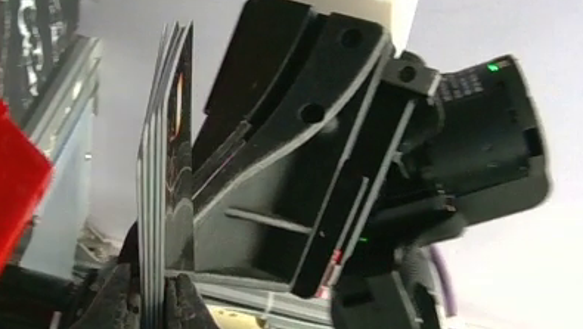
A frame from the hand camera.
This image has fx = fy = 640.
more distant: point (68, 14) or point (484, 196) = Point (68, 14).
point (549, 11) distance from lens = 54.1 cm.
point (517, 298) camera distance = 77.0 cm.
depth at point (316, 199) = 23.6 cm.
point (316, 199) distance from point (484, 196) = 12.0 cm.
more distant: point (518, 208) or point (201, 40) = Point (201, 40).
